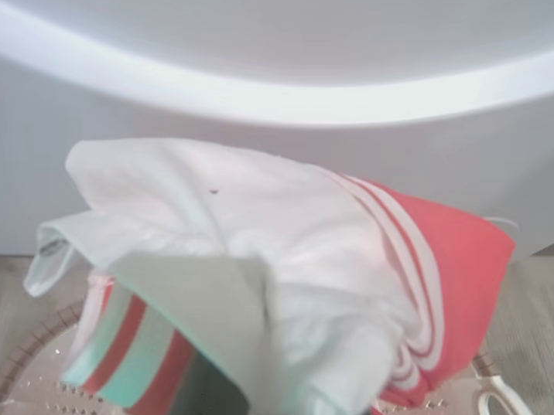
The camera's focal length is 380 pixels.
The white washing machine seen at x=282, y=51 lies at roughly 177 mm from the camera.
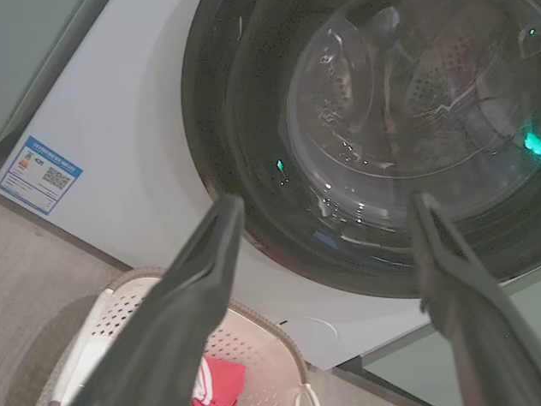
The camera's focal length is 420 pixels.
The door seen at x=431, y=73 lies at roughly 415 mm from the camera.
